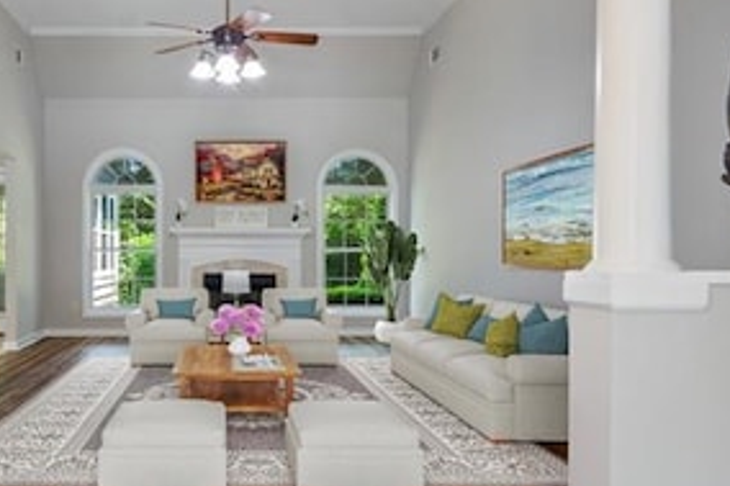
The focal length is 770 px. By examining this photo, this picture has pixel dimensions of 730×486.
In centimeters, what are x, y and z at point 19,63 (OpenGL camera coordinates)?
(-391, 205, -820)

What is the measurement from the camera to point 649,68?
3.07 meters

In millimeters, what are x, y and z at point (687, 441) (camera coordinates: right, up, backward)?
(1128, -715, -3029)

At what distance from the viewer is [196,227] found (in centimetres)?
976

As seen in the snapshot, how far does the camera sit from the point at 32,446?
4149 millimetres

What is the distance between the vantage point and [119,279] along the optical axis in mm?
9902

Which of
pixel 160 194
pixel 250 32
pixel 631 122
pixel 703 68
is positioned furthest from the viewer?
pixel 160 194

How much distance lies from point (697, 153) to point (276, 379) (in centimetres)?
276

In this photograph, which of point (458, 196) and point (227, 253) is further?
point (227, 253)

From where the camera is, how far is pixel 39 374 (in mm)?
6588

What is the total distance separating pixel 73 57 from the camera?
891cm

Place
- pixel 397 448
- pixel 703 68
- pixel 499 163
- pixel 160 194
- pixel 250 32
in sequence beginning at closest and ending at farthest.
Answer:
pixel 397 448 → pixel 703 68 → pixel 250 32 → pixel 499 163 → pixel 160 194

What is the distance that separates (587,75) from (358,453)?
310cm

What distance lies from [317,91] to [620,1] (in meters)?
7.22

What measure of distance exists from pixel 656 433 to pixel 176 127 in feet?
26.2

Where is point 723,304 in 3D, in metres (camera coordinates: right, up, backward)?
(1.25, -0.22, -3.04)

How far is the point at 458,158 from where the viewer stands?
8118 mm

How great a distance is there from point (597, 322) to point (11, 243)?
7097 millimetres

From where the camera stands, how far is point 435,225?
899 centimetres

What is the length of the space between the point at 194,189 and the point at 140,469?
6793 millimetres

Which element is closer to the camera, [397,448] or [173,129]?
[397,448]

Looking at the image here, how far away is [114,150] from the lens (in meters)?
9.69

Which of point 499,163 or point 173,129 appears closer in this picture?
point 499,163
